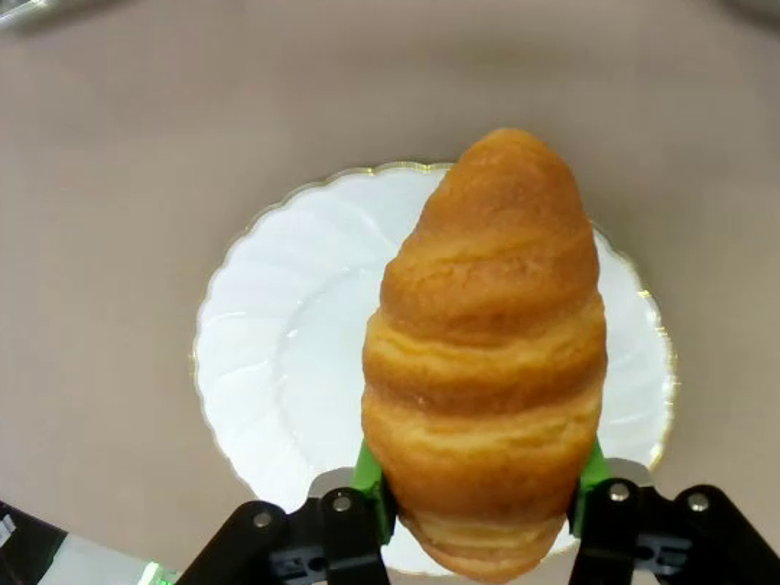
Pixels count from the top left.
Q: Before the grasp: does the croissant fit within a 5 in grip aperture? Reply YES or NO.
A: YES.
Q: Please identify which of the croissant and the plate is nearest the camera.
A: The croissant.
